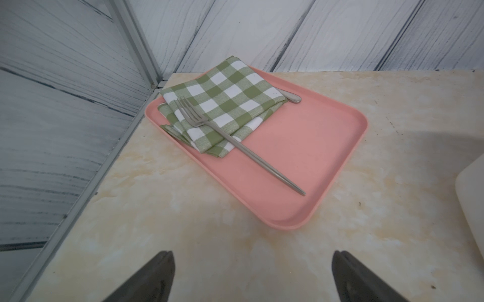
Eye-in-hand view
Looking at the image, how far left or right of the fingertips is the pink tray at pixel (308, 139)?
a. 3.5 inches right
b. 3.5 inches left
a
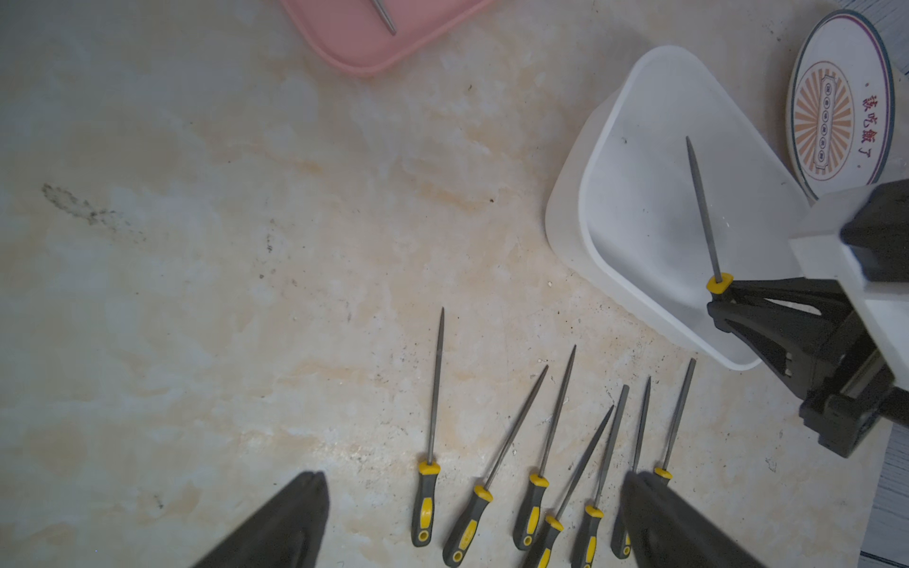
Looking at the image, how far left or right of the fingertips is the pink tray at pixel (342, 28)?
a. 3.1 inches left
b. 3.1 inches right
a
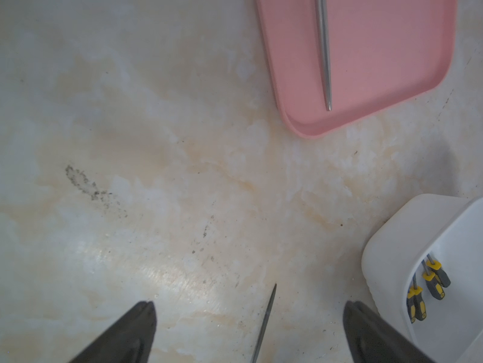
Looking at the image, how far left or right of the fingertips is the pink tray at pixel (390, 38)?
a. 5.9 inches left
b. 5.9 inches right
b
